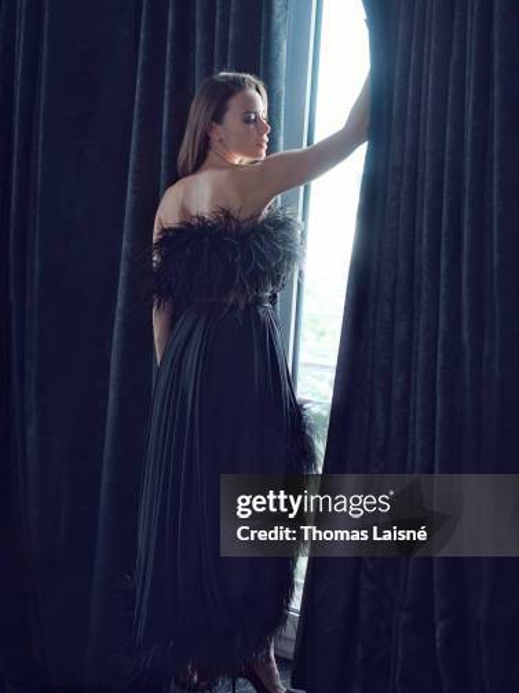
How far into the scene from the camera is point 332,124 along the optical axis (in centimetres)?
263

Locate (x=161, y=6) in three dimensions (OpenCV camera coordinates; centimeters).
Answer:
(-25, -86, 246)

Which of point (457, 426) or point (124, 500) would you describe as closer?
point (457, 426)

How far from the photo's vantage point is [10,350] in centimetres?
245

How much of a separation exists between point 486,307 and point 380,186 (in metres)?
0.37

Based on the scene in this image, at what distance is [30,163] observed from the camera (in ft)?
8.20

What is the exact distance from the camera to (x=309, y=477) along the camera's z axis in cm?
213

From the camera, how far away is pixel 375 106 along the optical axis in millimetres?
2020

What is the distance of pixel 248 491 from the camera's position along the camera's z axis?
2.05 meters

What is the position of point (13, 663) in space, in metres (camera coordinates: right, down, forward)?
(-0.58, 0.74, 2.25)

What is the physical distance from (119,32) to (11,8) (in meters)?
0.30

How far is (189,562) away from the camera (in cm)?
204

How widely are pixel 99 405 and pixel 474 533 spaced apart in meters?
1.07

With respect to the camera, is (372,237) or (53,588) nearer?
(372,237)

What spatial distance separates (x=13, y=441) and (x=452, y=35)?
141 cm

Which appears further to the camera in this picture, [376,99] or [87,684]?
[87,684]

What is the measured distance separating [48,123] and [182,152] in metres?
0.49

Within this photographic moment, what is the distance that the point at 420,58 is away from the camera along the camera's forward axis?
6.48 ft

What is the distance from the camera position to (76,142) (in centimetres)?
250

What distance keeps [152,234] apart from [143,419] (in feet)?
1.52

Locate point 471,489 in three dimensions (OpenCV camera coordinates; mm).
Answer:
(411, 277, 1872)
